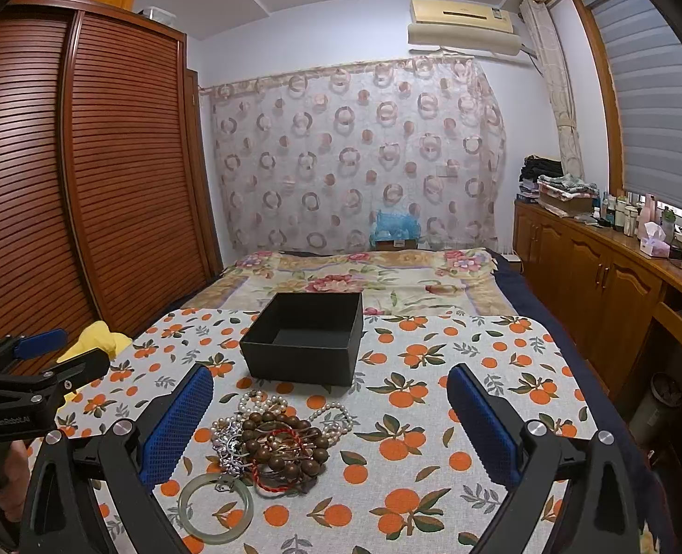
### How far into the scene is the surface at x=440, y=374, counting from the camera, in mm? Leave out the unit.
311

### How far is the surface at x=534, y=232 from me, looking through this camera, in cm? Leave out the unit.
168.3

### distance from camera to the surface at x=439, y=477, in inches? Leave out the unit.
7.5

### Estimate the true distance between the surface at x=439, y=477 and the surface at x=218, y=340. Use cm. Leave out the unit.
36.6

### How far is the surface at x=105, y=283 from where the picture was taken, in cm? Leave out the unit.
76.0

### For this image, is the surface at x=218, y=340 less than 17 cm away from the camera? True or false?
false

